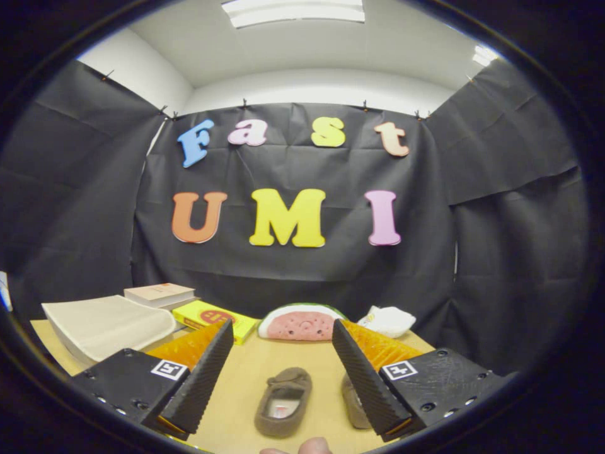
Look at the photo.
Operator: Camera-wise, the watermelon-slice plush near (x=299, y=322) or pixel (x=354, y=104), which is closer? Reply in plain English.
Robot: Should be the watermelon-slice plush near (x=299, y=322).
Operator: Camera-wise, the wooden table near (x=260, y=372) or pixel (x=423, y=266), which is closer? Reply in plain English.
Robot: Should be the wooden table near (x=260, y=372).
Operator: Camera-wise, pixel (x=200, y=317) or pixel (x=145, y=244), which is closer? Reply in plain English.
Robot: Should be pixel (x=200, y=317).
Operator: Camera-wise, pixel (x=275, y=102) or pixel (x=326, y=233), which is closer? Reply in plain English.
Robot: Should be pixel (x=326, y=233).
Operator: How far is pixel (x=292, y=261) from me, looking through this camera? Reply in plain English.
Robot: Roughly 0.909 metres from the viewpoint.
Operator: Taking depth into account, what's the distance between the watermelon-slice plush near (x=299, y=322) and the wooden table near (x=260, y=372)? Reply in plain English.
Robot: Close to 0.234 metres.
